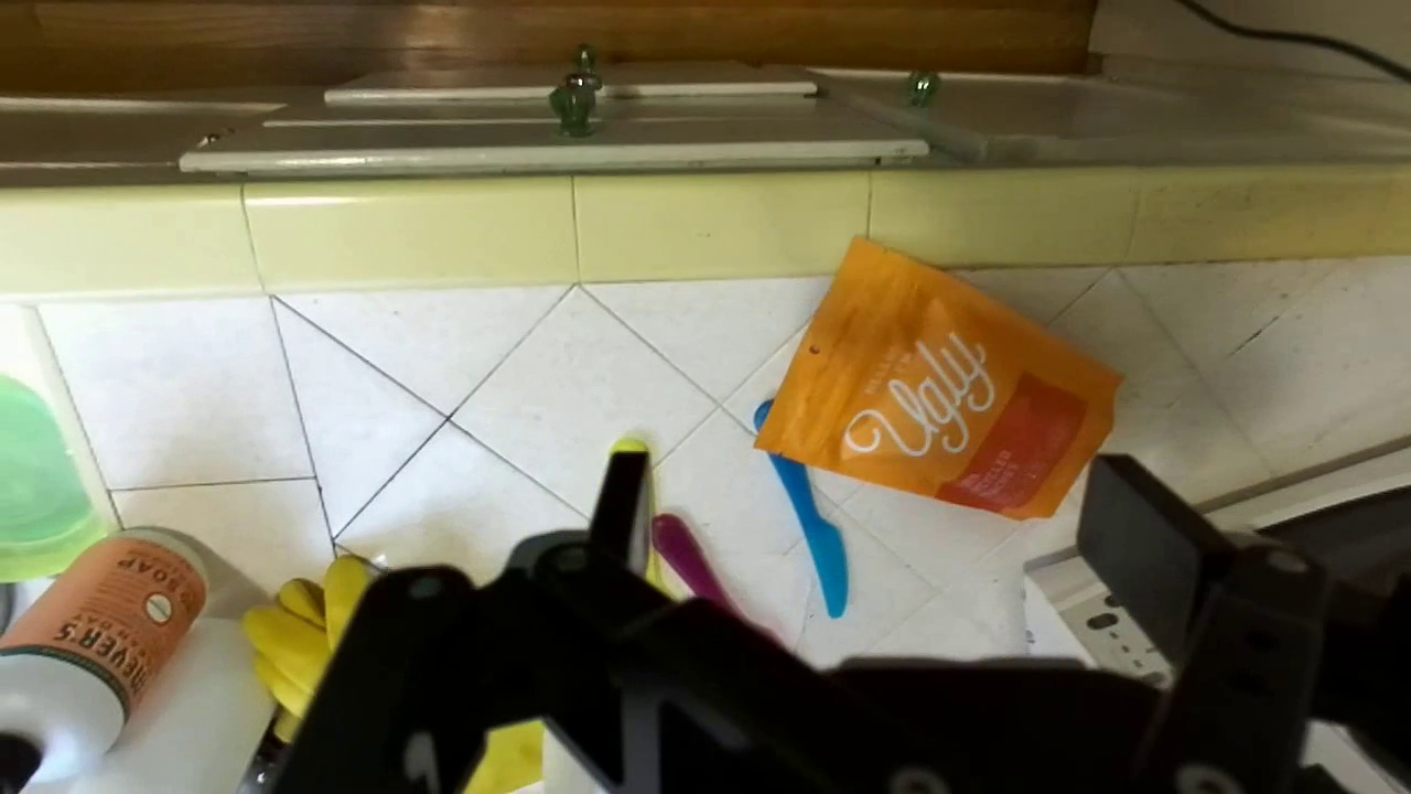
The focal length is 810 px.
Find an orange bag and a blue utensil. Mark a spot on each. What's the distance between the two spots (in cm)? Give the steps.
Orange bag: at (943, 404), depth ≈ 45.1 cm
Blue utensil: at (820, 533), depth ≈ 50.3 cm
Offset across the image ≈ 10.1 cm
Depth offset = 50.3 − 45.1 = 5.2 cm
Total distance = √(offset across the image² + depth offset²) = √(10.1² + 5.2²) = 11.4 cm
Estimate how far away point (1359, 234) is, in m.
0.46
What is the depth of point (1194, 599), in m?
0.12
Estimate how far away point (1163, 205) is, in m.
0.44
